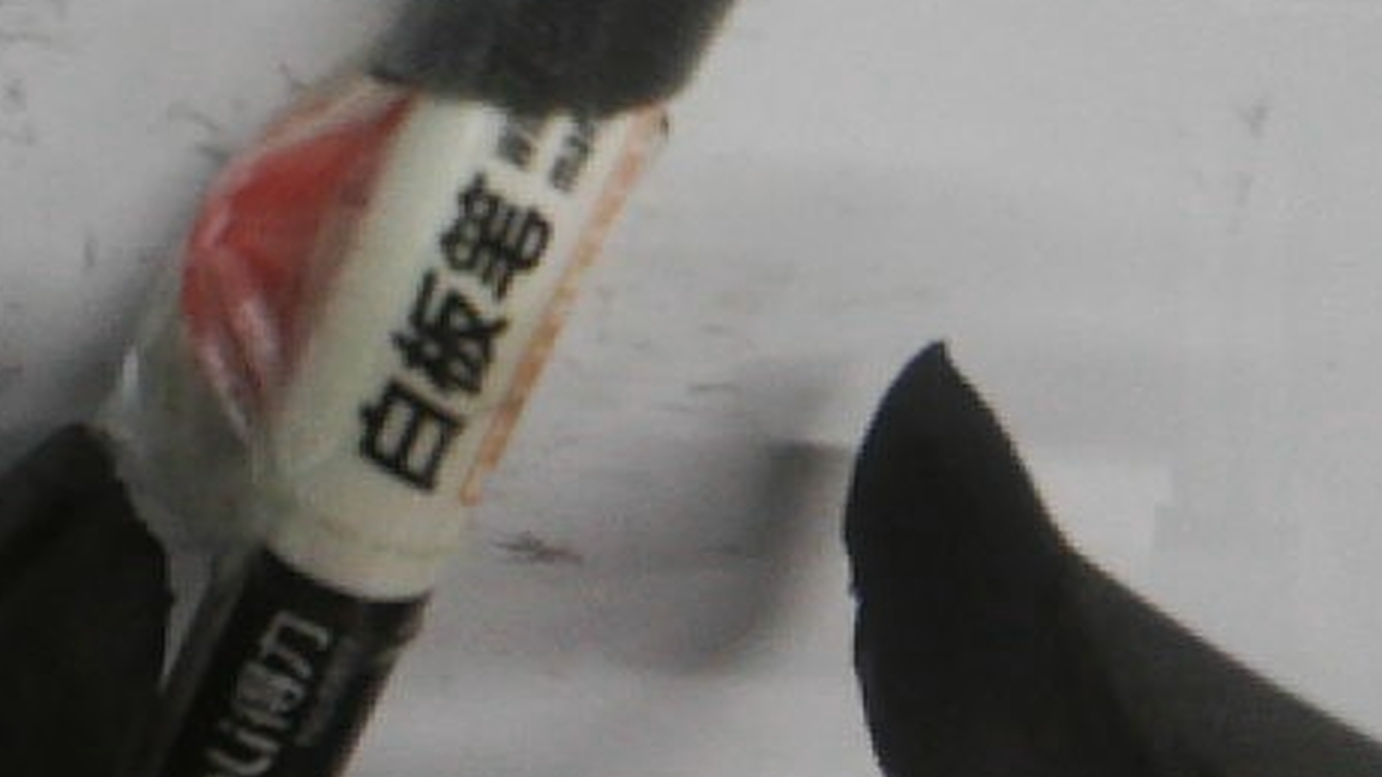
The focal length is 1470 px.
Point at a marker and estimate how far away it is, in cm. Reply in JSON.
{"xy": [382, 268], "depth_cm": 10.0}
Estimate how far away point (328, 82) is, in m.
0.114
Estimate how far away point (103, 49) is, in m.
0.114
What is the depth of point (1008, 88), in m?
0.115
